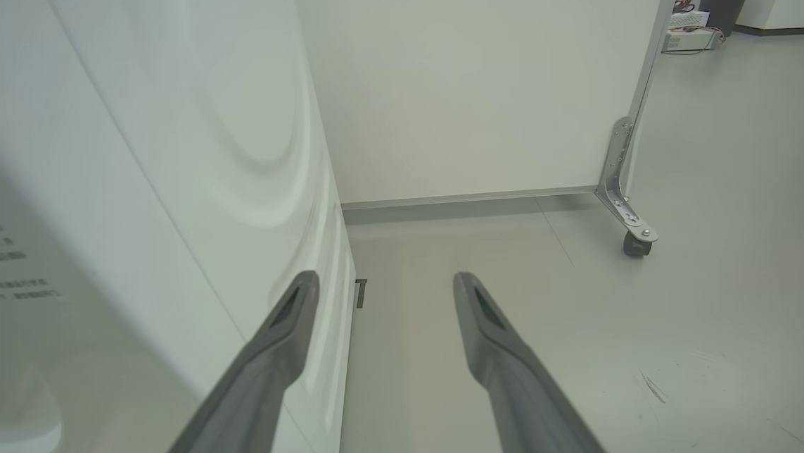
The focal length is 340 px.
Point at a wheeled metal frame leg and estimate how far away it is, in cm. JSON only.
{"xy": [643, 237], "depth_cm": 66.5}
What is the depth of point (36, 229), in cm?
12.0
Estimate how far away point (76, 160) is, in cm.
12.8
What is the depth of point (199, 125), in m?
0.21
